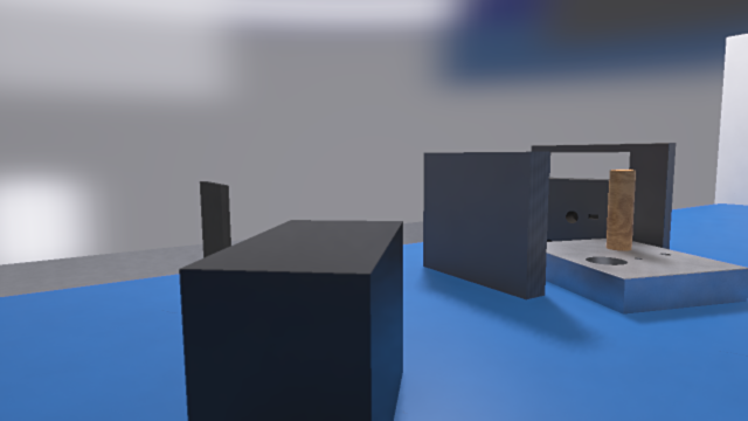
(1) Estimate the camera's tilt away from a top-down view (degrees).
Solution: 83 deg
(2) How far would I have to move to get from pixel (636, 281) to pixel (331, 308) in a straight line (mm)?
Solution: 274 mm
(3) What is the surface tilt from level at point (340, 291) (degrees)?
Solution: 90 deg
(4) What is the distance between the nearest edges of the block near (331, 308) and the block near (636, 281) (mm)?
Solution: 178 mm
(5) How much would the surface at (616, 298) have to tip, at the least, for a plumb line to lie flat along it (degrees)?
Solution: 0 deg
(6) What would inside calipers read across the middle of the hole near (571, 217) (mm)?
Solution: 14 mm
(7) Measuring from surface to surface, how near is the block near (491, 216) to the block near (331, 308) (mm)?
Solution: 155 mm
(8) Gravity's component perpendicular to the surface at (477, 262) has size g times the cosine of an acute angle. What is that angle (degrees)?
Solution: 90 deg
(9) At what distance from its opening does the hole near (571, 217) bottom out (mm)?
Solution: 19 mm
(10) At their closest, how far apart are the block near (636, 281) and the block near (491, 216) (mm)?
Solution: 25 mm
